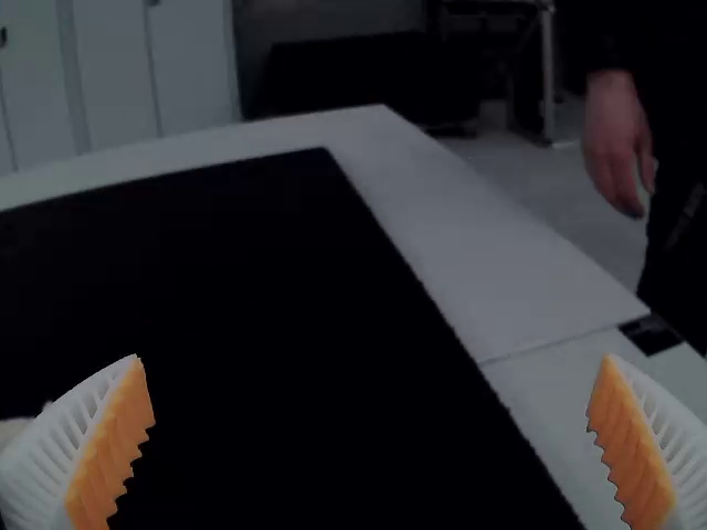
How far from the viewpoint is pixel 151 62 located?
316.2 centimetres

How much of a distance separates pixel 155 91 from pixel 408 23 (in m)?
1.84

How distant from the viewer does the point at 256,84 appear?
3935mm

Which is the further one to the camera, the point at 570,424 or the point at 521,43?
the point at 521,43

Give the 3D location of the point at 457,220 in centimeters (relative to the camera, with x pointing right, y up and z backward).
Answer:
(10.9, 6.3, -68.4)

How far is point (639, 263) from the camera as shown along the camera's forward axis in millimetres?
2081

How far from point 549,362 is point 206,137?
2.610 feet

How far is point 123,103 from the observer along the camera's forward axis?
3237mm

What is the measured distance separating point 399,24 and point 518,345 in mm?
3951

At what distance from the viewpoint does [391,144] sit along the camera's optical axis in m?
0.94

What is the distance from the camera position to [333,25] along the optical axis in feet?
12.69

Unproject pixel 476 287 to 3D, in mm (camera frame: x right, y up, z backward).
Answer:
(106, -10, -557)

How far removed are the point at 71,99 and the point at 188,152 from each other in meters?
2.73

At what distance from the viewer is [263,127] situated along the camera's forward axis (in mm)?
1070

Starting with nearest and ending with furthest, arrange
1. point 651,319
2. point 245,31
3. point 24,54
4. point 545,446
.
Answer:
point 545,446 < point 651,319 < point 24,54 < point 245,31

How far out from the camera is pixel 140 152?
997mm

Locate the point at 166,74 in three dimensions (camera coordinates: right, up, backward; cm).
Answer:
(-113.9, 117.8, -322.6)

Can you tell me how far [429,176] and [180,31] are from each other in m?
2.87

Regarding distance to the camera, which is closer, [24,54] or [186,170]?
[186,170]

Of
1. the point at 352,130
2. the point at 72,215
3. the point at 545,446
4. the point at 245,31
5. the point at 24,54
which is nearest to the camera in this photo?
the point at 545,446

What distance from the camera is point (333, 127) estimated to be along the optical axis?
1043mm

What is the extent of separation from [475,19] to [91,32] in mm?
2485
